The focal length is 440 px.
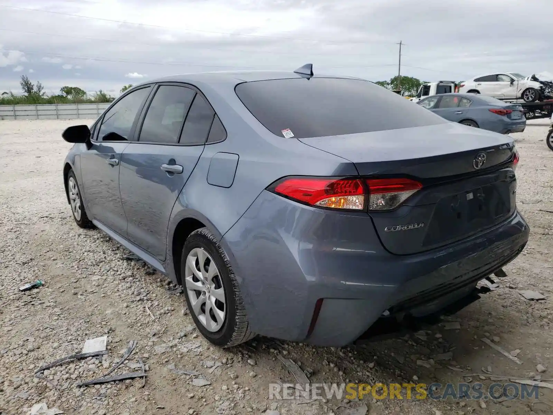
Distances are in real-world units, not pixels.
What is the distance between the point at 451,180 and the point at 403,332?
76 centimetres

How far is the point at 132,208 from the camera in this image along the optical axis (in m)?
3.35

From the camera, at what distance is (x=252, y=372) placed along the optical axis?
2471 millimetres

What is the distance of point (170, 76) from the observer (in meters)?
3.31

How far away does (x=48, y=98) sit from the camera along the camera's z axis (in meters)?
44.9

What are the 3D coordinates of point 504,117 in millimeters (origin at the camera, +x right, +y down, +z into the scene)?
(5913, -2332, 11359)

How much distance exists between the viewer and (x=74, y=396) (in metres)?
2.30

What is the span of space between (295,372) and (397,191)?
1218mm

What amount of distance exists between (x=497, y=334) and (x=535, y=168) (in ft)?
22.1

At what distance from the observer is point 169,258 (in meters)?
2.94

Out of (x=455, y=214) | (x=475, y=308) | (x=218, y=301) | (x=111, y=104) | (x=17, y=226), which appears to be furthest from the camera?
(x=17, y=226)

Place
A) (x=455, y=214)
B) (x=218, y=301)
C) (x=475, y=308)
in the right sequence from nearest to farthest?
(x=455, y=214)
(x=218, y=301)
(x=475, y=308)

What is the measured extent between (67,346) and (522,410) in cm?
258

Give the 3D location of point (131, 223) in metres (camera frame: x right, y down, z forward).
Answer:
(-1.13, 0.12, 3.44)

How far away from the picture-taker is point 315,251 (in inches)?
75.3

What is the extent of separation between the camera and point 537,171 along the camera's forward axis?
26.2 feet

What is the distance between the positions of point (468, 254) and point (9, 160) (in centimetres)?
1233

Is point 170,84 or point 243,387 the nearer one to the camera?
point 243,387

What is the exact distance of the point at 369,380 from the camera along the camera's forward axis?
238 cm

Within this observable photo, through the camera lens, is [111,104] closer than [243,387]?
No

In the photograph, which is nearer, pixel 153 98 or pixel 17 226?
pixel 153 98

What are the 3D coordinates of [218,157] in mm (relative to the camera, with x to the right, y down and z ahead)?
(-319, -275, 2434)

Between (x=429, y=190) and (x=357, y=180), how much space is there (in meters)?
0.36
